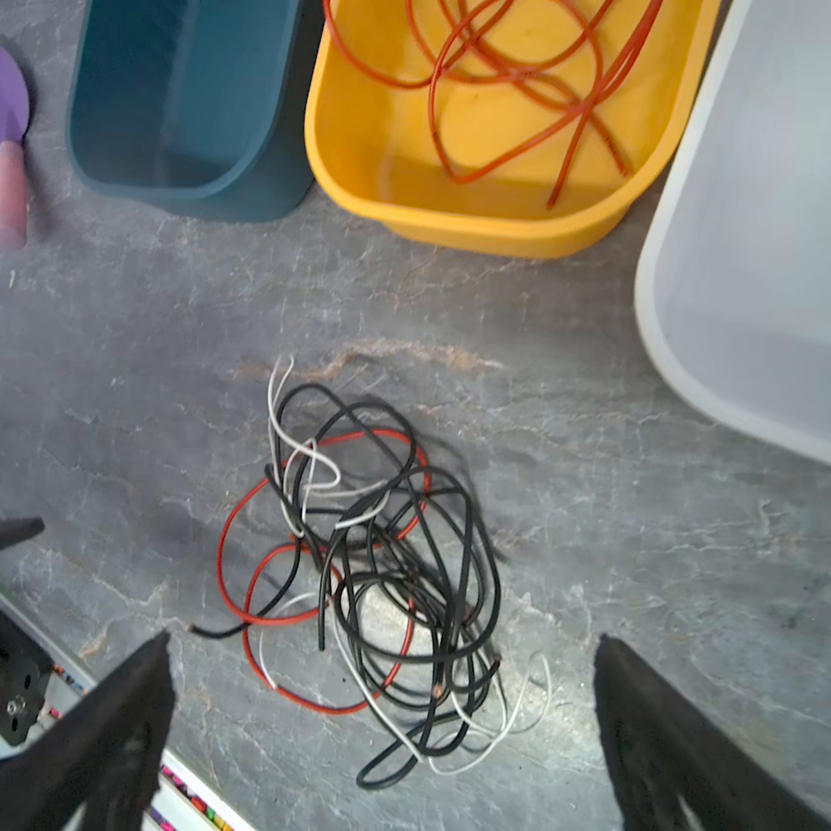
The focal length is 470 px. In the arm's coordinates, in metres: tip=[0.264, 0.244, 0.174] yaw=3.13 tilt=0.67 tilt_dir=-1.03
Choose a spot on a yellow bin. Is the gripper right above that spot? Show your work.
Yellow bin: at (381, 174)
Where the gripper would land: (495, 530)
Gap right in the image: about -0.059 m
Gap up in the image: about 0.189 m
Image right, in the arm's axes = (cos(yaw), sin(yaw)) = (cos(3.13), sin(3.13)) = (-1.000, 0.012)
Image up, in the arm's axes = (-sin(yaw), cos(yaw)) = (-0.012, -1.000)
Move = gap right * image right + gap up * image up = -0.059 * (-1.000, 0.012) + 0.189 * (-0.012, -1.000) = (0.057, -0.190) m
Target = tip + move = (0.264, 0.244) + (0.057, -0.190) = (0.321, 0.054) m
Length of the move = sqrt(0.057^2 + (-0.190)^2) = 0.198 m
Lined up (within 0.02 m)? 0.198 >= 0.02, so no
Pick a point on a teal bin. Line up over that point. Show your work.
Teal bin: at (191, 73)
Where the gripper would land: (495, 530)
Gap right in the image: about -0.212 m
Gap up in the image: about 0.298 m
Image right, in the arm's axes = (cos(yaw), sin(yaw)) = (cos(3.13), sin(3.13)) = (-1.000, 0.012)
Image up, in the arm's axes = (-sin(yaw), cos(yaw)) = (-0.012, -1.000)
Move = gap right * image right + gap up * image up = -0.212 * (-1.000, 0.012) + 0.298 * (-0.012, -1.000) = (0.208, -0.301) m
Target = tip + move = (0.264, 0.244) + (0.208, -0.301) = (0.472, -0.057) m
Length of the move = sqrt(0.208^2 + (-0.301)^2) = 0.366 m
Lined up to begin with (within 0.02 m)? 0.366 >= 0.02, so no
